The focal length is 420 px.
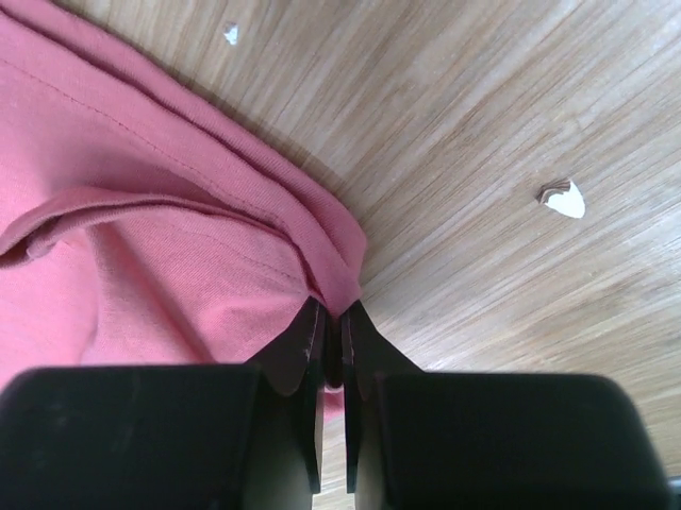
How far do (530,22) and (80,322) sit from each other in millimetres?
214

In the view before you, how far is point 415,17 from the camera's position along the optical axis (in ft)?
0.283

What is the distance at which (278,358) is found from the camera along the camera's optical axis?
0.284ft

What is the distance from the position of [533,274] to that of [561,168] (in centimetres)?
3.6

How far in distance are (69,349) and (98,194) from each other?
12.9 cm

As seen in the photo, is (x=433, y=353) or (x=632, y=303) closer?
(x=632, y=303)

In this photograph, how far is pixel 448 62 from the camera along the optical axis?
0.297 ft

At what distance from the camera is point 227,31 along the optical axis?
3.79 inches

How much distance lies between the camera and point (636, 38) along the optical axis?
0.080 m

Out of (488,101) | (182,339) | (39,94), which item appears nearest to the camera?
(488,101)

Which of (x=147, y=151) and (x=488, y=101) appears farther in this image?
(x=147, y=151)

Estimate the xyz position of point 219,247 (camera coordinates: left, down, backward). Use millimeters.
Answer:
(41, -3, -140)

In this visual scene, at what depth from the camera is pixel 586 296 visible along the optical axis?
0.126 m

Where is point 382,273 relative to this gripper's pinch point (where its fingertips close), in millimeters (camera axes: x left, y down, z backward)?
(-16, -12, 12)

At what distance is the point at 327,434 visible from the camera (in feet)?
0.751

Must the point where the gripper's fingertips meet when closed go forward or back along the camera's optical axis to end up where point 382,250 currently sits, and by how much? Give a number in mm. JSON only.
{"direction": "back", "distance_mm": 19}

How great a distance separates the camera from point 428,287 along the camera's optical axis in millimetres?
137

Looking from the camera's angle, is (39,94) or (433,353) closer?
(39,94)

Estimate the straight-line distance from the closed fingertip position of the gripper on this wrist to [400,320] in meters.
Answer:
0.025

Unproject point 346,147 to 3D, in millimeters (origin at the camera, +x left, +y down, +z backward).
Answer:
(-1, -28, -110)

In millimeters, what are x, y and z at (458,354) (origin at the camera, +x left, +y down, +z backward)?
(-44, 38, -157)

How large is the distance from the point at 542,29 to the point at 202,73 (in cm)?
7.8

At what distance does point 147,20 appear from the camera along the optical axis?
0.323 ft

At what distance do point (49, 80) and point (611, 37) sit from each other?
0.445 feet

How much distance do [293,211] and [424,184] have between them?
0.038 meters

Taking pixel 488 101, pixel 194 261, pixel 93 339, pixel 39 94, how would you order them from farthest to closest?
pixel 93 339, pixel 194 261, pixel 39 94, pixel 488 101

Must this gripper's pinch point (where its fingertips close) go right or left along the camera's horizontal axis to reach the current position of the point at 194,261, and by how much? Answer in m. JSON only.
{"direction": "left", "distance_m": 0.049}
